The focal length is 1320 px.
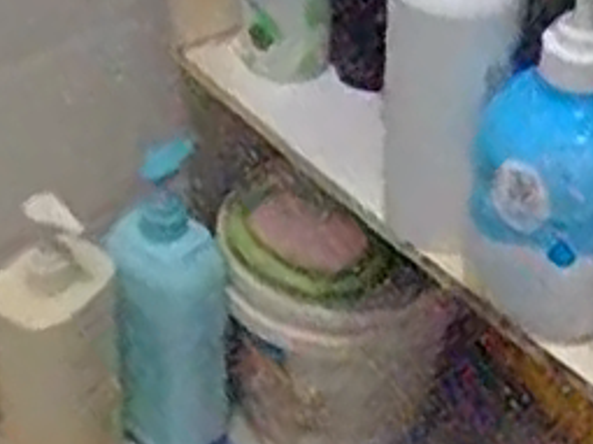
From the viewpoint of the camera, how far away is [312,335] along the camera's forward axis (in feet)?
3.245

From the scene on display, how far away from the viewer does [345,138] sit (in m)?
0.879

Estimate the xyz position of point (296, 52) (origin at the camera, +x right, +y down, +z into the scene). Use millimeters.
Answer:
(0, -110, 851)

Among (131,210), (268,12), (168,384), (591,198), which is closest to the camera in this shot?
(591,198)

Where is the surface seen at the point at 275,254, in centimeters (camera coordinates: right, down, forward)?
(-1.5, 2.3, 94.7)

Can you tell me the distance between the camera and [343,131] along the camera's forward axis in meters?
0.877

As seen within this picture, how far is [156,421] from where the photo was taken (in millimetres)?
1033

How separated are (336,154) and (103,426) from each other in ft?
1.018

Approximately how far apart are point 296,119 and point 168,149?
0.301 ft

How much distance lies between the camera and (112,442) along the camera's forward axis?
3.429 ft

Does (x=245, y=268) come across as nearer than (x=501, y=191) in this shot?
No

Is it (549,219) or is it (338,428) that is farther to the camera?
(338,428)

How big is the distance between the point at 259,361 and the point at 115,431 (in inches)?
5.16

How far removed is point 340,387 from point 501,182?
0.429 meters

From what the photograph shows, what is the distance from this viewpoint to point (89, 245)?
0.911 m

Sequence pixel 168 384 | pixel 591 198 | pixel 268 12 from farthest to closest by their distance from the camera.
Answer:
pixel 168 384
pixel 268 12
pixel 591 198

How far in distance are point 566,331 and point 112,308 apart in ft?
1.328

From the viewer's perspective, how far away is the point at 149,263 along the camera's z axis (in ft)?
3.086

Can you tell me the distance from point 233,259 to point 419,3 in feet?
1.132

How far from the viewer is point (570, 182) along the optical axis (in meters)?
0.609

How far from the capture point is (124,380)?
101.5 cm

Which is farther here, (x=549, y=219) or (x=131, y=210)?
(x=131, y=210)

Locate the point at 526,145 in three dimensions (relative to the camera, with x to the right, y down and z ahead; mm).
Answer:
(108, -36, 615)
